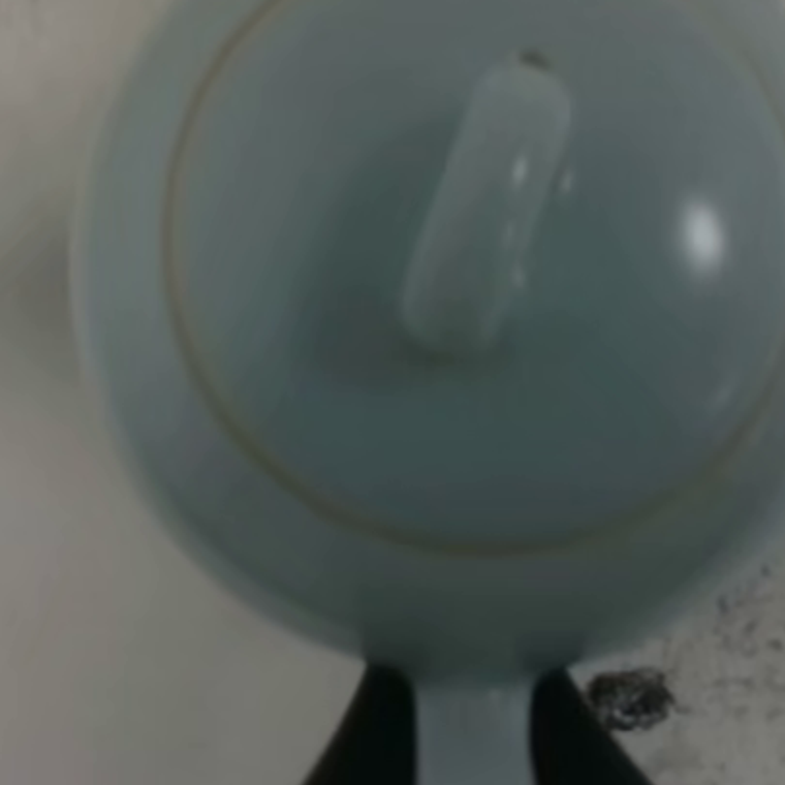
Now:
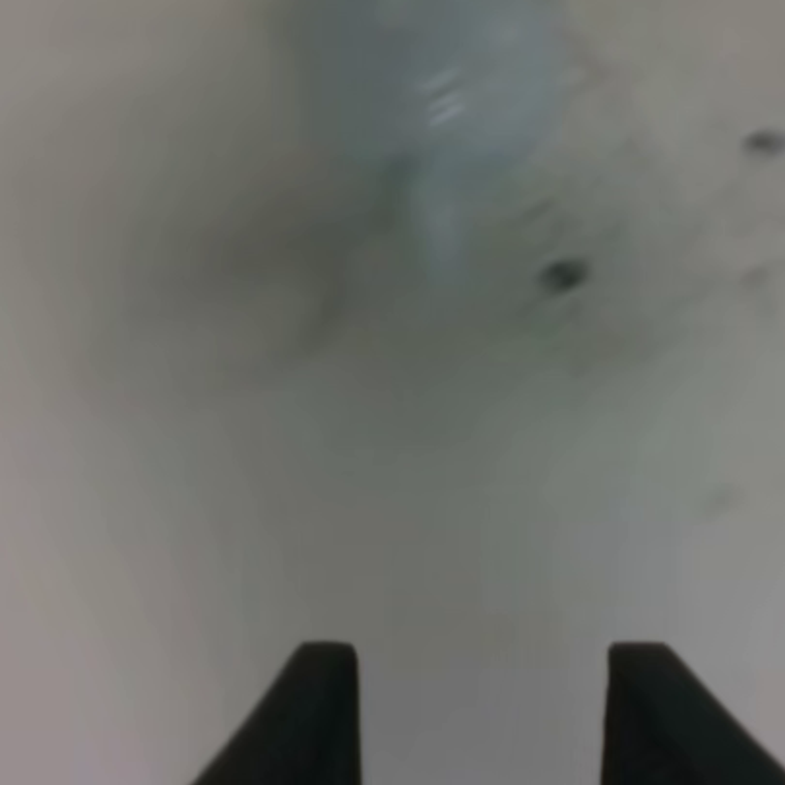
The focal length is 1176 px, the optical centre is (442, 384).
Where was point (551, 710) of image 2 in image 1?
out of view
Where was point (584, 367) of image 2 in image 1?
out of view
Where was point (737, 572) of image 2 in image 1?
out of view
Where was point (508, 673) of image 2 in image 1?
out of view
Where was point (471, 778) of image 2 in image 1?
out of view
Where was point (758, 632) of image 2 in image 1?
out of view
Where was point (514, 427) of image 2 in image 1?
out of view
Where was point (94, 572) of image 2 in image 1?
out of view
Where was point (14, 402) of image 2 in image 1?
out of view
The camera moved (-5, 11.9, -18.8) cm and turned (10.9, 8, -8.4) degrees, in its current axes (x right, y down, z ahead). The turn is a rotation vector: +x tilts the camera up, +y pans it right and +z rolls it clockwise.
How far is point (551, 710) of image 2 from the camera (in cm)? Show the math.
Same point in image 1: out of view, so can't triangulate
Depth ≈ 33.3 cm
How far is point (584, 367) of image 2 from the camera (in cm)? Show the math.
Same point in image 1: out of view, so can't triangulate
Depth ≈ 34.5 cm
